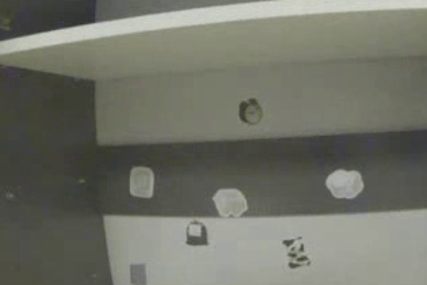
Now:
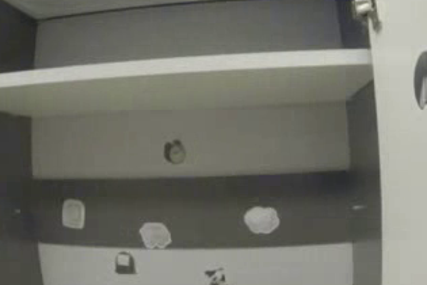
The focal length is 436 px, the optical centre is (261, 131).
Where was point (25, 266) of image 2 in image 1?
[89, 240]
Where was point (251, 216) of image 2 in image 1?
[333, 180]
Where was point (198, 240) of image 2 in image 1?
[277, 207]
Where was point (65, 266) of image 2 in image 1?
[132, 239]
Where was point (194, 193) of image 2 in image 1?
[272, 156]
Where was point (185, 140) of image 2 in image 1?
[261, 99]
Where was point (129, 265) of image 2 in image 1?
[201, 235]
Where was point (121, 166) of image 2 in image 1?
[193, 130]
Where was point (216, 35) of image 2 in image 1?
out of view
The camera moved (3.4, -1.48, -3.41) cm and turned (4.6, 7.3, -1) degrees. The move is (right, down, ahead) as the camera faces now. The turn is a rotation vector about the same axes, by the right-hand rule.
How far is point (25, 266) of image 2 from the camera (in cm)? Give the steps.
In image 1: (89, 240)
Lens distortion: too large to triangulate
Depth by eye ≈ 54.6 cm
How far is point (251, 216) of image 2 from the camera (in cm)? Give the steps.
In image 1: (333, 180)
Lens distortion: too large to triangulate
Depth by eye ≈ 58.6 cm
